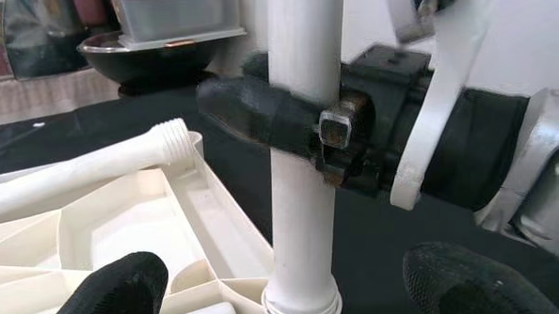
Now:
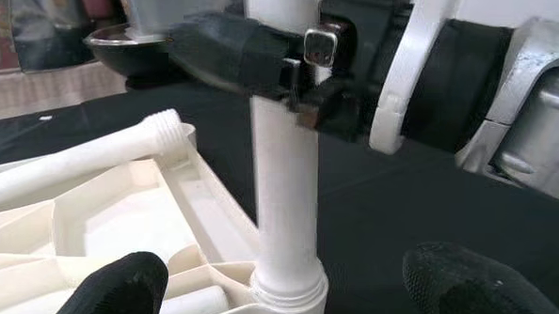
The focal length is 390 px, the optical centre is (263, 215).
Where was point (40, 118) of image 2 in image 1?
[34, 125]
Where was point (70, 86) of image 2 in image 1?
[63, 92]
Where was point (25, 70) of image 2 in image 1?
[19, 78]
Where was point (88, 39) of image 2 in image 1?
[82, 47]
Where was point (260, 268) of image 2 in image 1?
[272, 285]
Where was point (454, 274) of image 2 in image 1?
on the gripper
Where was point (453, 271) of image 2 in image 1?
on the gripper
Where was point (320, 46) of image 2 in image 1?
moved
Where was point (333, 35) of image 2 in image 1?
moved
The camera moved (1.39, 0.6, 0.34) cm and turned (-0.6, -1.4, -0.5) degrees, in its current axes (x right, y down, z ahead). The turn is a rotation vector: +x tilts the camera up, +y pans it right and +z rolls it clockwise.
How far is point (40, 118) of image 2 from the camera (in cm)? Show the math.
Same point in image 1: (34, 125)
Lens distortion: small
Without the rotation = (34, 125) rotated by (0.6, 1.4, 0.5) degrees = (47, 120)
Disparity in x = 47 − 40 = 7 px, too small to triangulate
Estimated depth ≈ 67.9 cm
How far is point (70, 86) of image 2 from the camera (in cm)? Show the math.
Same point in image 1: (63, 92)
Lens distortion: small
Without the rotation = (63, 92) rotated by (0.6, 1.4, 0.5) degrees = (75, 87)
Disparity in x = 75 − 70 = 5 px, too small to triangulate
Estimated depth ≈ 104.6 cm
